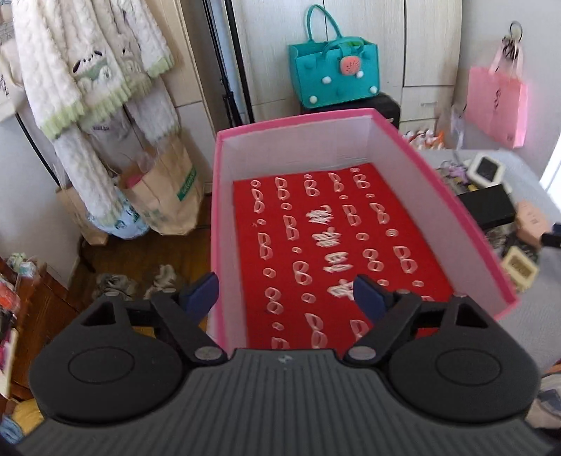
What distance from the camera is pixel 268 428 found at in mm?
38

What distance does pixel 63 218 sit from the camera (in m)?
0.963

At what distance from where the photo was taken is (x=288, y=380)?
0.170ft

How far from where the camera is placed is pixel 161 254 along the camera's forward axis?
1151 millimetres

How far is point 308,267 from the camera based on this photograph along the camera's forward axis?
0.864 feet

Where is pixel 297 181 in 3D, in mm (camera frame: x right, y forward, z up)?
(20, 347, 48)

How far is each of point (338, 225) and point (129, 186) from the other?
90.1 cm

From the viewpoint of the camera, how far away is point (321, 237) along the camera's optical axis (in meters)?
0.288

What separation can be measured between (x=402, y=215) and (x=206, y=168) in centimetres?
113.1

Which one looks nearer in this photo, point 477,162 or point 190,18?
point 477,162

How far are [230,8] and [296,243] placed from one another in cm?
64.4

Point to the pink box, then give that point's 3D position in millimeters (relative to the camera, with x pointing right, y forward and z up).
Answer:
(351, 140), at (93, 341, 106)

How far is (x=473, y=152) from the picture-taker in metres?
0.403

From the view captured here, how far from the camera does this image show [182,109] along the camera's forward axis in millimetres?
1022

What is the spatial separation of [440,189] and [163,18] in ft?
3.521

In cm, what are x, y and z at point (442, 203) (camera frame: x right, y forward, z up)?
(14.7, 21.0, 1.3)

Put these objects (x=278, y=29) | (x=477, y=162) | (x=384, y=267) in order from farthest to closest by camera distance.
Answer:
(x=278, y=29)
(x=477, y=162)
(x=384, y=267)

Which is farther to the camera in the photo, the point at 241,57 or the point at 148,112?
the point at 148,112
